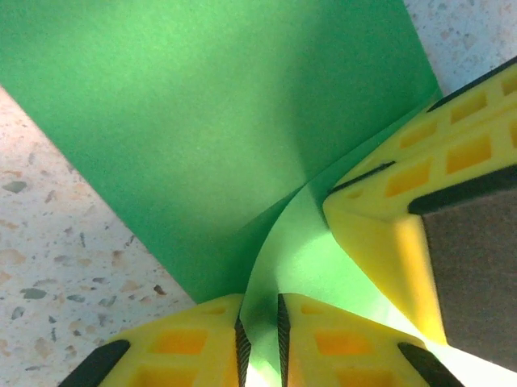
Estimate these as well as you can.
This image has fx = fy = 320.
what's the forward distance to the green paper at (196, 110) from the fingertips along the tool axis -> 13 mm
You're looking through the wrist camera. How would you move to aim straight at the green paper at (196, 110)? -> 17 mm to the left / 55 mm up
